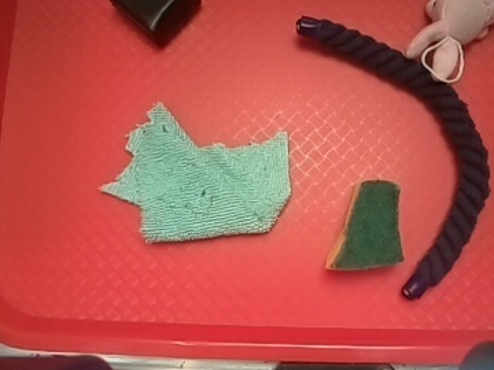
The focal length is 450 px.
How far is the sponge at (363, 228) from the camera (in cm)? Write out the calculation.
Actual size ≈ 5.1 cm
Edges: (361, 183), (365, 269)
Size in pixels = √((365 - 361)² + (269 - 183)²) = 86 px
Distance from the camera = focal length × actual size / size in pixels = 450 × 5.1 / 86 = 26.7 cm
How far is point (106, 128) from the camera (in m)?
0.31
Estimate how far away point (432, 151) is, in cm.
29.6
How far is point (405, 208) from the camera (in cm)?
29.1
